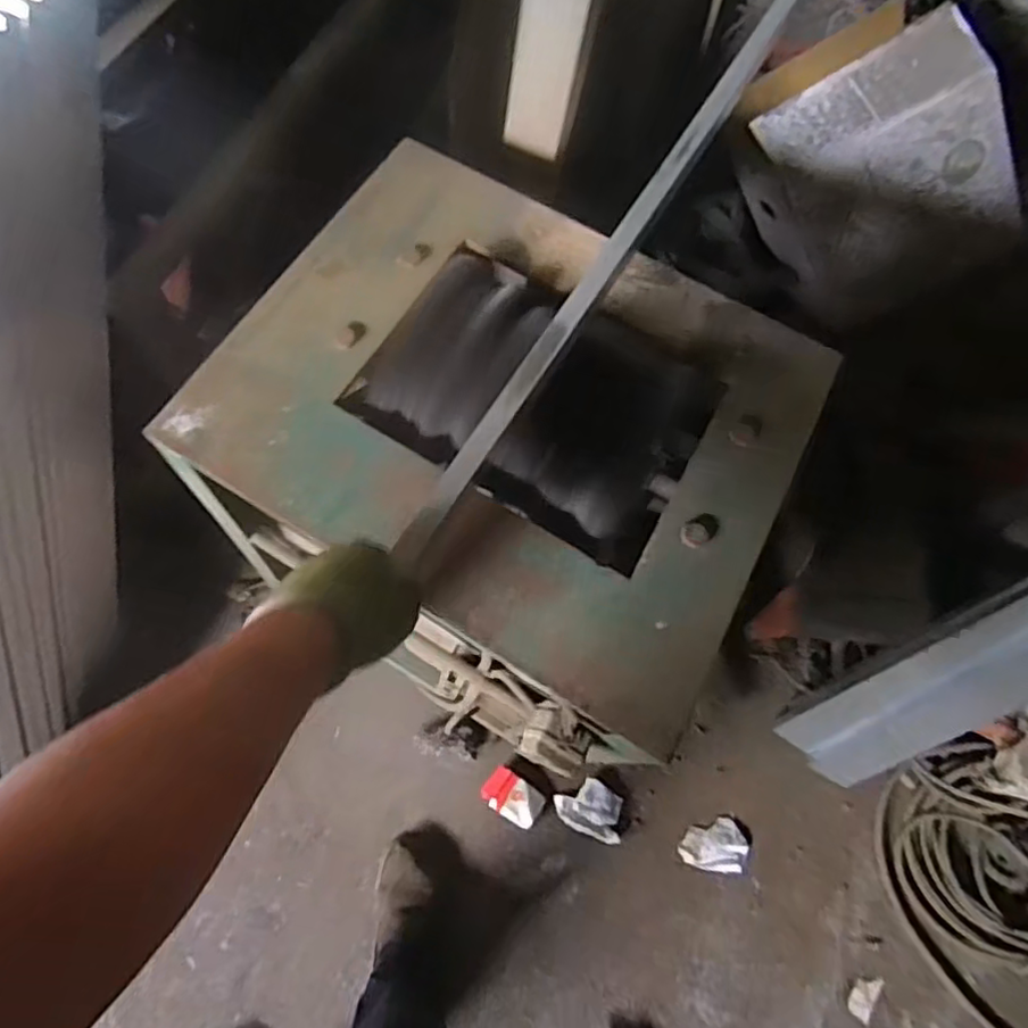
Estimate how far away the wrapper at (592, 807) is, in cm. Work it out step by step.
Edge pixels: (552, 801), (624, 801)
True span ≈ 12.7 cm
Span in the image = 624 − 552 = 72 px
Focal length ≈ 710 px
Distance = focal length × true span ÷ span in the image = 710 × 12.7 ÷ 72 = 125.2 cm
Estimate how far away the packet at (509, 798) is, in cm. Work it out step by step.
Edge pixels: (487, 778), (539, 819)
True span ≈ 11.8 cm
Span in the image = √((539 − 487)² + (819 − 778)²) = 66 px
Distance = focal length × true span ÷ span in the image = 710 × 11.8 ÷ 66 = 126.9 cm
